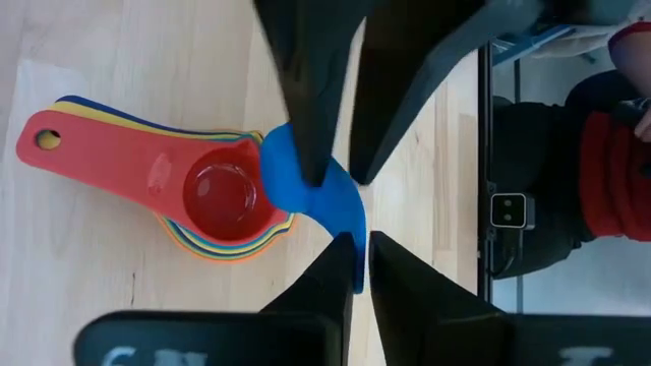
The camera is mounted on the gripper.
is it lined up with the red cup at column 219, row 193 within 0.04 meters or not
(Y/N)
N.
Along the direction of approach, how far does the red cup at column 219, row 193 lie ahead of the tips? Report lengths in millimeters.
Approx. 97 millimeters.
